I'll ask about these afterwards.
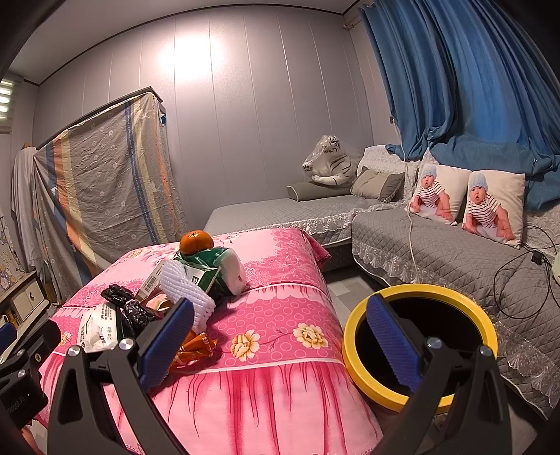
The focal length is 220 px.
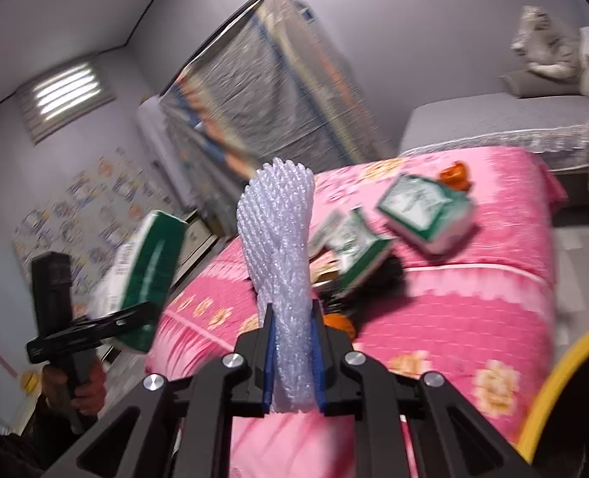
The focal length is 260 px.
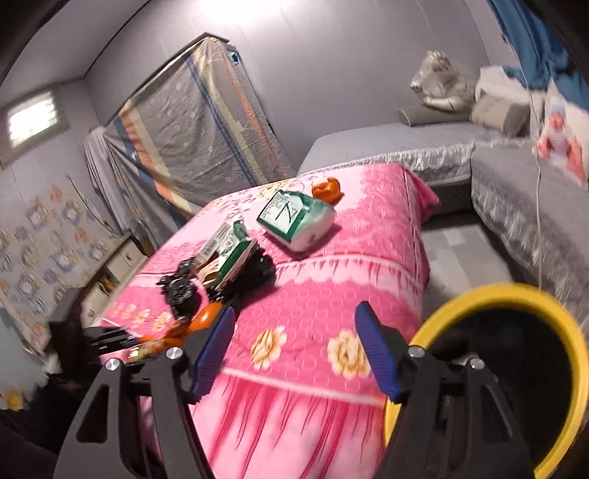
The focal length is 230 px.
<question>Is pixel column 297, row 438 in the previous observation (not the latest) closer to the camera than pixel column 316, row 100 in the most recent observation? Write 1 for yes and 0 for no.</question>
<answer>1</answer>
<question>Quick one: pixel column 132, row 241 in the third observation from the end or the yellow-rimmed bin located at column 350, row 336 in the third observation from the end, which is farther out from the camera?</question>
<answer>pixel column 132, row 241 in the third observation from the end</answer>
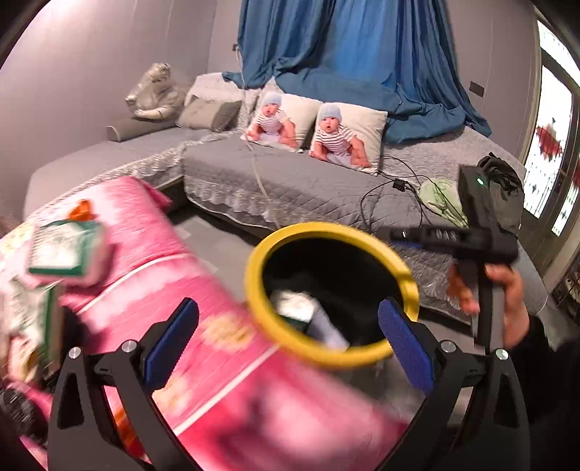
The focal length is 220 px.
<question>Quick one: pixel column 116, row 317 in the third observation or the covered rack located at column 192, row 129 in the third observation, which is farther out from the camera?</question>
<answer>the covered rack located at column 192, row 129 in the third observation</answer>
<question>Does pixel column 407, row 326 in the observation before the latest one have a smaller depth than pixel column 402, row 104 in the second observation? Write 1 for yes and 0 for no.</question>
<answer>1</answer>
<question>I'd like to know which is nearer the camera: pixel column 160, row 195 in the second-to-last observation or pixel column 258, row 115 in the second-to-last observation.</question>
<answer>pixel column 258, row 115 in the second-to-last observation</answer>
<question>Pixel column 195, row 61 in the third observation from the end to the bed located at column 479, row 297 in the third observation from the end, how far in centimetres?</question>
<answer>around 214.9 centimetres</answer>
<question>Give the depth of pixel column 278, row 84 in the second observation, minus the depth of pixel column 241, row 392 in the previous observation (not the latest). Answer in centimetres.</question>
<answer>123.9 centimetres</answer>
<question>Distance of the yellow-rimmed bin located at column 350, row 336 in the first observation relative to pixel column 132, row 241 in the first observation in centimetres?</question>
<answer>around 171.2 centimetres</answer>
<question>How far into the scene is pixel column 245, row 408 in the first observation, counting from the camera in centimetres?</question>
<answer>around 16.7 centimetres</answer>
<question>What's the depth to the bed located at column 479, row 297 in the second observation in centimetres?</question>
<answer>around 20.8 centimetres</answer>
